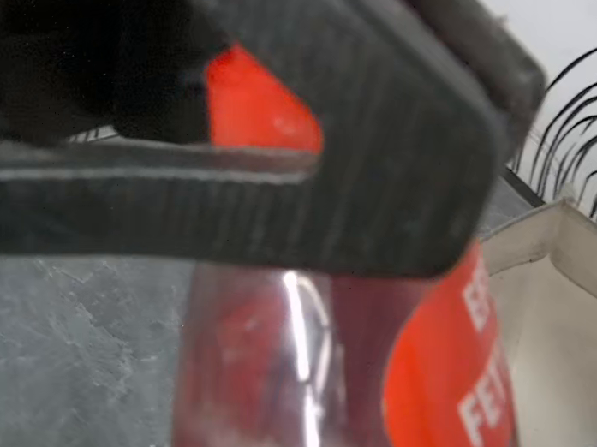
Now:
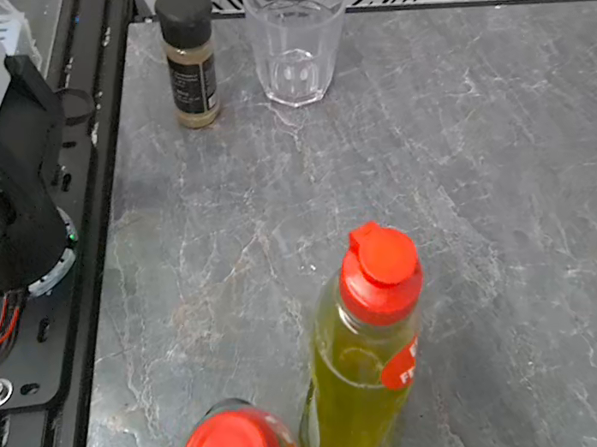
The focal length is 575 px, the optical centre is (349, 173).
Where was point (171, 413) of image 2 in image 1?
out of view
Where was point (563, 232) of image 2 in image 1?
hidden
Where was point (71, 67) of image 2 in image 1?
out of view
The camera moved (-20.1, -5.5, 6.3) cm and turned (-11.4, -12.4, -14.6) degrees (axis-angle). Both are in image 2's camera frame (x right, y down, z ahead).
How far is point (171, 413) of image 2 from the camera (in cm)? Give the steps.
Match in image 1: out of view, so can't triangulate
Depth ≈ 35.9 cm
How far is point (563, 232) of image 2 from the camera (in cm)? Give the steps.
Match in image 1: hidden, so can't triangulate
Depth ≈ 45.6 cm
